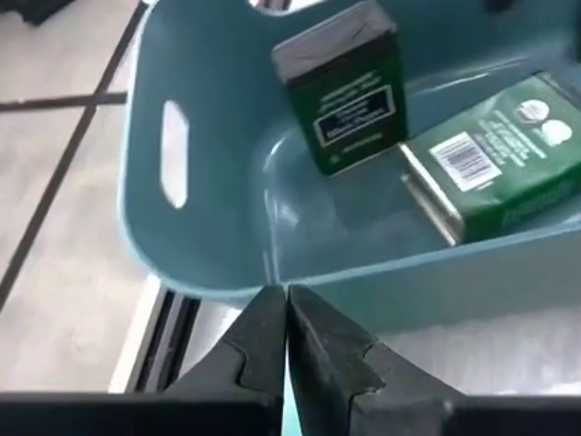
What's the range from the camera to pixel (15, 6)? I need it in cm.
227 centimeters or so.

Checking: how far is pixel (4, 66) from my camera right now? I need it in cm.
The depth is 228 centimeters.

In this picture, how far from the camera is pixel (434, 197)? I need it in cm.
23 centimeters from the camera.

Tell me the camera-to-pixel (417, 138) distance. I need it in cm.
Approximately 24 centimeters.

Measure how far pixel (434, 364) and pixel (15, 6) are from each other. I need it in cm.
My estimate is 284 centimeters.

